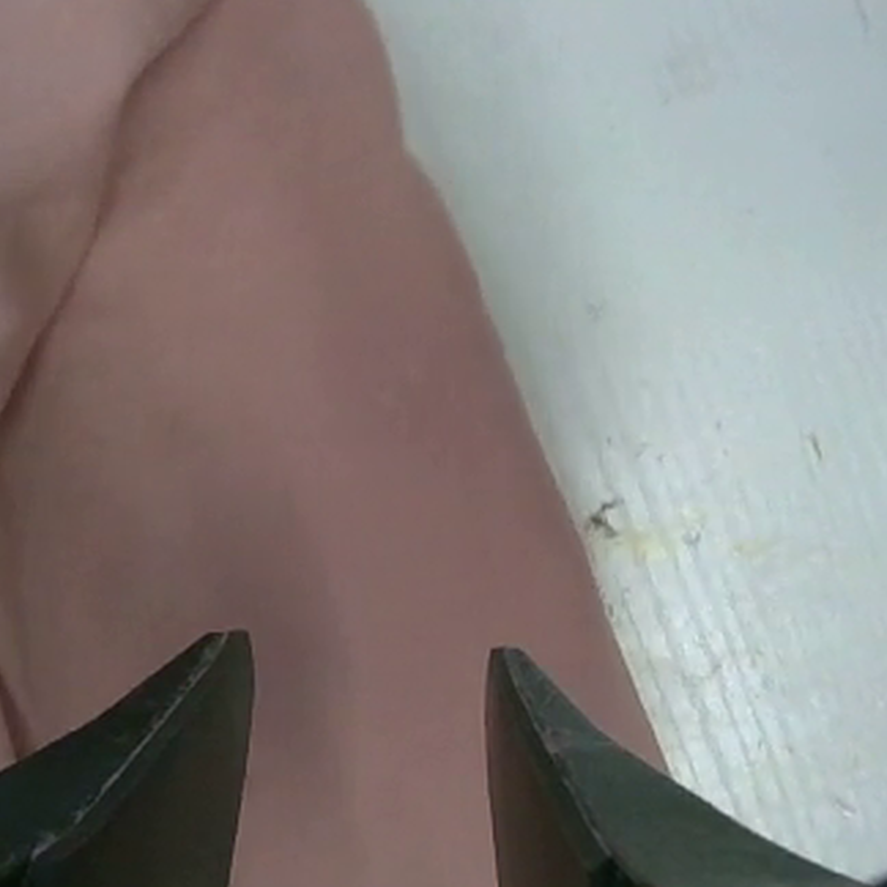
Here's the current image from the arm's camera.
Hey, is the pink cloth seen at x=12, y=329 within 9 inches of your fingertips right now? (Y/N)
Y.

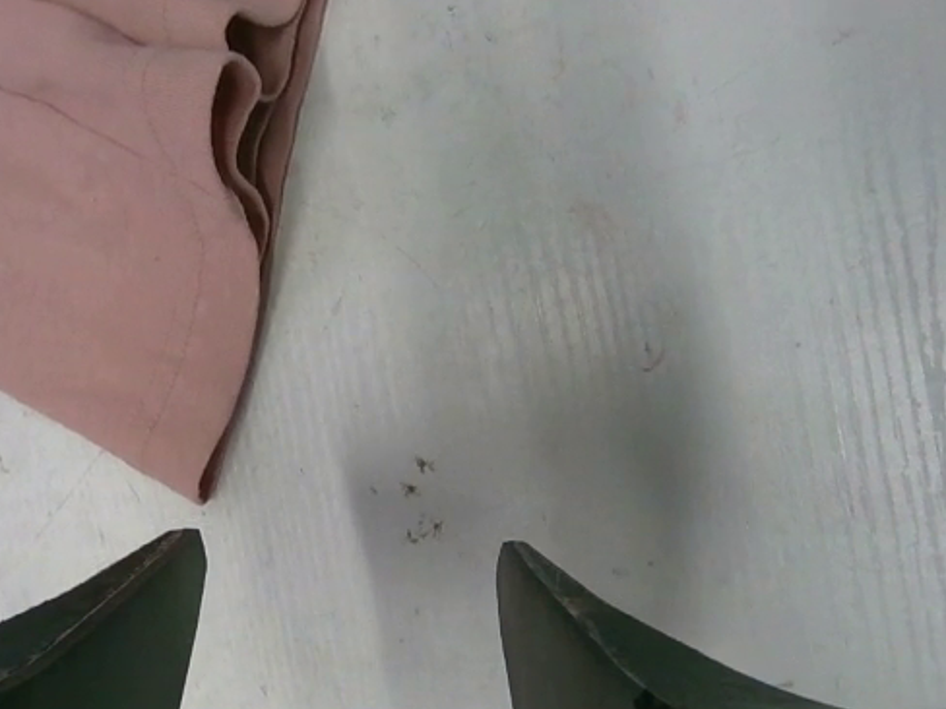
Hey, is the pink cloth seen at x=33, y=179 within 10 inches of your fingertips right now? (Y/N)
Y.

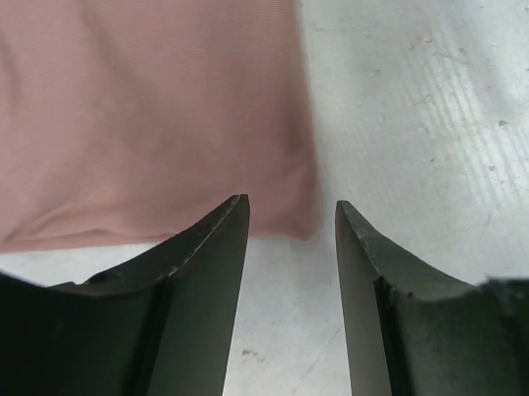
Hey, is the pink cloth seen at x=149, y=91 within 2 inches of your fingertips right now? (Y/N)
N.

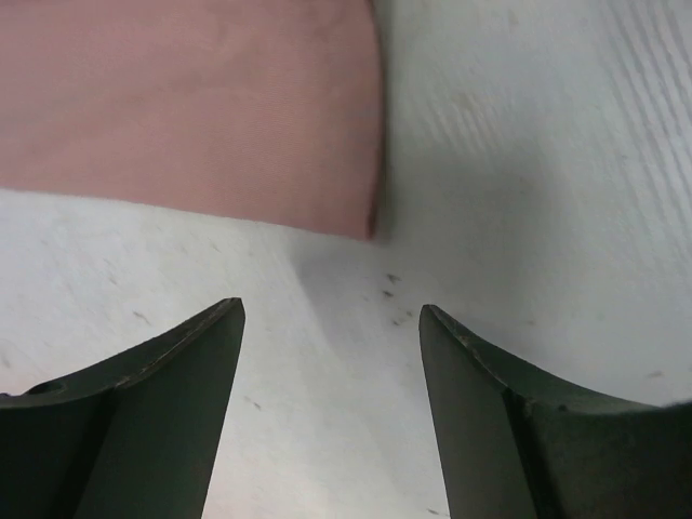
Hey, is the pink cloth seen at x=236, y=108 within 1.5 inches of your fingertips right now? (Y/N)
N.

